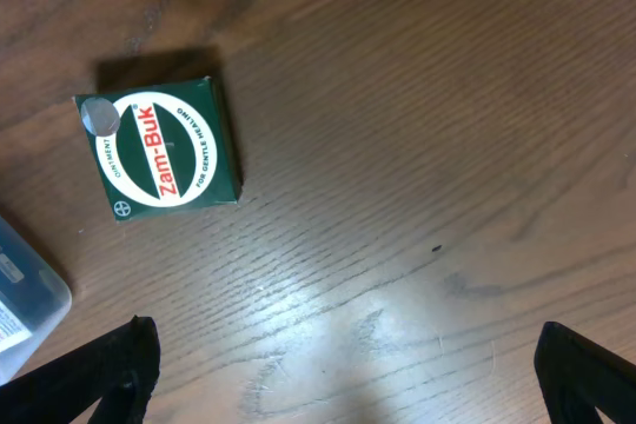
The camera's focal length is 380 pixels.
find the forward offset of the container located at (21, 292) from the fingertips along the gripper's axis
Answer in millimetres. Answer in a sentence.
Ignoring sideways offset, the container located at (21, 292) is ahead of the fingertips along the gripper's axis by 92 millimetres.
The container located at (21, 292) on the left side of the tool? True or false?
true
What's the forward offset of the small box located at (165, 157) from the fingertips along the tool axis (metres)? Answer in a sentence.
The approach depth from the fingertips to the small box located at (165, 157) is about 0.102 metres.
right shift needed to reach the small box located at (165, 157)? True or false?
false
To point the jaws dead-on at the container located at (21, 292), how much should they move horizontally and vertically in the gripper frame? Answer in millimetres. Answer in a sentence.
The alignment correction needed for the container located at (21, 292) in the end effector's frame is 173 millimetres to the left and 52 millimetres down.
